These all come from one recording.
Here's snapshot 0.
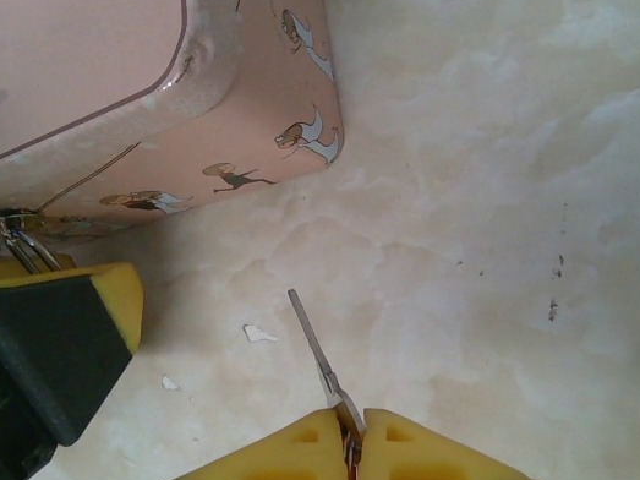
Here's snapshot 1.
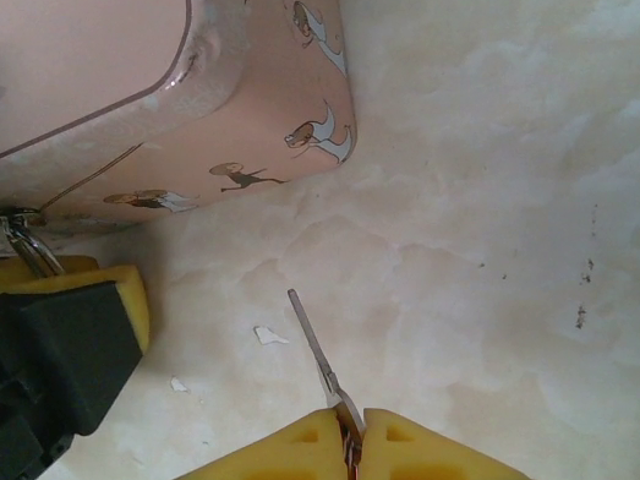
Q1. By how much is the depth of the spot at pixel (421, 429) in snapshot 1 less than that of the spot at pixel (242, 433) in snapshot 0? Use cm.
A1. 11.7 cm.

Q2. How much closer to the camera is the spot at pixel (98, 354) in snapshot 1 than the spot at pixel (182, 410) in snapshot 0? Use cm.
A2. 3.3 cm.

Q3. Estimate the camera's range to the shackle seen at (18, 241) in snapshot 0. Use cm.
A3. Approx. 18.7 cm.

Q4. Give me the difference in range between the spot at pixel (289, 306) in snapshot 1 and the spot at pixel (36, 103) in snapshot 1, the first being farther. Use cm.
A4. Approx. 6.0 cm.

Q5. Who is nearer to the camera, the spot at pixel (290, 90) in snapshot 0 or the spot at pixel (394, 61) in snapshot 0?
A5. The spot at pixel (290, 90) in snapshot 0.

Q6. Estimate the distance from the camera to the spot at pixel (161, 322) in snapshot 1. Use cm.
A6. Approx. 22.1 cm.

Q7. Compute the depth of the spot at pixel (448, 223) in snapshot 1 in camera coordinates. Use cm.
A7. Approx. 16.3 cm.

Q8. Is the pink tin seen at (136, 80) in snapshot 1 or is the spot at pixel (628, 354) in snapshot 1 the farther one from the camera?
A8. The spot at pixel (628, 354) in snapshot 1.

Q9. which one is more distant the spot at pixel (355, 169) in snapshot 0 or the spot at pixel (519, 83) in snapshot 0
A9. The spot at pixel (355, 169) in snapshot 0.

